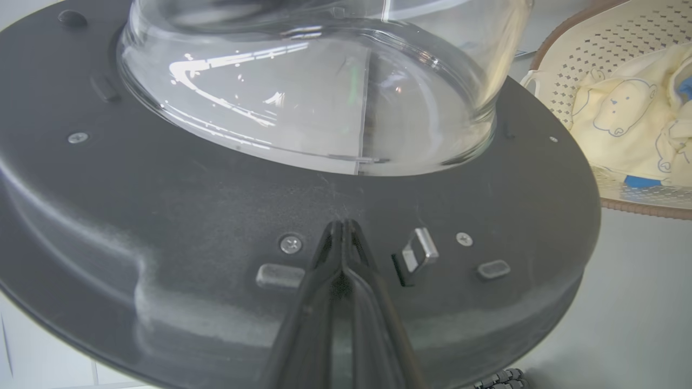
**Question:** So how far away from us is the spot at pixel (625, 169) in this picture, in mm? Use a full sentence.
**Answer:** From where the picture was taken, the spot at pixel (625, 169) is about 323 millimetres away.

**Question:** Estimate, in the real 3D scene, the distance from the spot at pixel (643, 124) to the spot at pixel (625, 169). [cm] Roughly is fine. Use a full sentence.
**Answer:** From the spot at pixel (643, 124) to the spot at pixel (625, 169) it is 6 centimetres.

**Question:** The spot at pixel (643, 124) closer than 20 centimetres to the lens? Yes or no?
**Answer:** No

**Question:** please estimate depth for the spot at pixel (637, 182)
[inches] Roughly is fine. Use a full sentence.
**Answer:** In camera coordinates, the spot at pixel (637, 182) has a depth of 12 inches.

